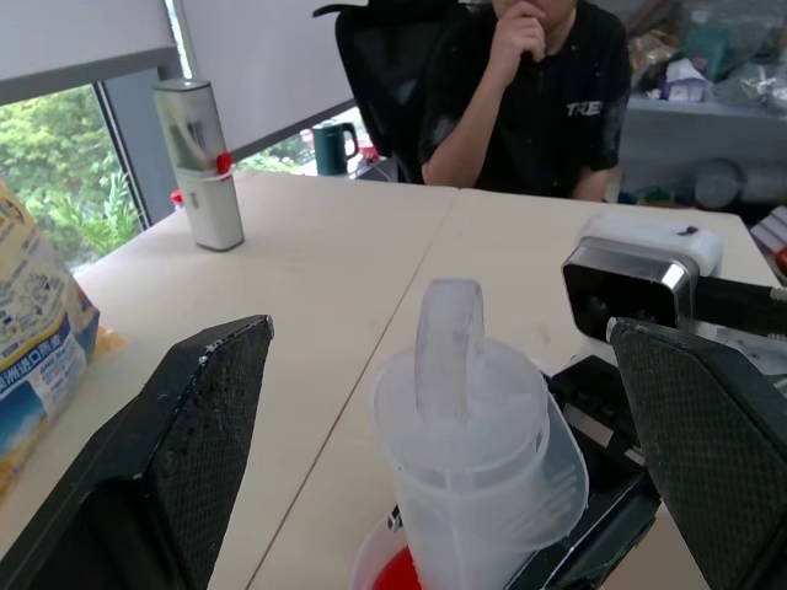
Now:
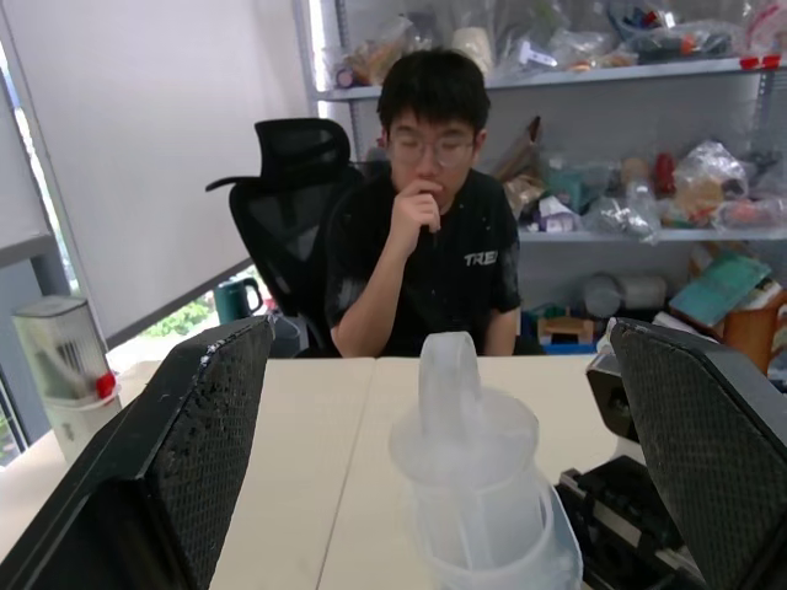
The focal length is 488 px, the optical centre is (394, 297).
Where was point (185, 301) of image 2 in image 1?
[289, 133]
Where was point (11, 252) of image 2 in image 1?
[142, 58]
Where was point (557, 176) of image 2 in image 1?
[698, 33]
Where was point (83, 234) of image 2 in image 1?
[201, 51]
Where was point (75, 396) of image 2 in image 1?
[200, 169]
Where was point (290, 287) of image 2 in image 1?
[387, 128]
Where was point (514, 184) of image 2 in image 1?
[643, 41]
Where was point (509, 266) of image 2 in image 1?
[612, 120]
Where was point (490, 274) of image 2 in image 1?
[590, 127]
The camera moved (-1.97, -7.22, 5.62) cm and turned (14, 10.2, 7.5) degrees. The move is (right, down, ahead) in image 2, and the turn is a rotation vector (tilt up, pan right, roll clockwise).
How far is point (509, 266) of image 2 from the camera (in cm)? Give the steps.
Match in image 1: (612, 120)
Lens distortion: small
Without the rotation = (612, 120) rotated by (-14, -10.2, -7.5) degrees = (491, 234)
Shift in y = 234 - 266 = -32 px
Pixels from centre = 234 - 297 = -63 px
Depth = (focal length · move down - pixels from centre · move ahead) / shift = (488 · (-7.22) - (-63) · 5.62) / (-32) = (-3523.36 - (-354.06)) / (-32) = -3169.3 / (-32) = 99.0 cm
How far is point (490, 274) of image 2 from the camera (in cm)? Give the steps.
Match in image 1: (590, 127)
Lens distortion: small
Without the rotation = (590, 127) rotated by (-14, -10.2, -7.5) degrees = (473, 241)
Shift in y = 241 - 274 = -33 px
Pixels from centre = 241 - 297 = -56 px
Depth = (focal length · move down - pixels from centre · move ahead) / shift = (488 · (-7.22) - (-56) · 5.62) / (-33) = (-3523.36 - (-314.72)) / (-33) = -3208.64 / (-33) = 97.2 cm
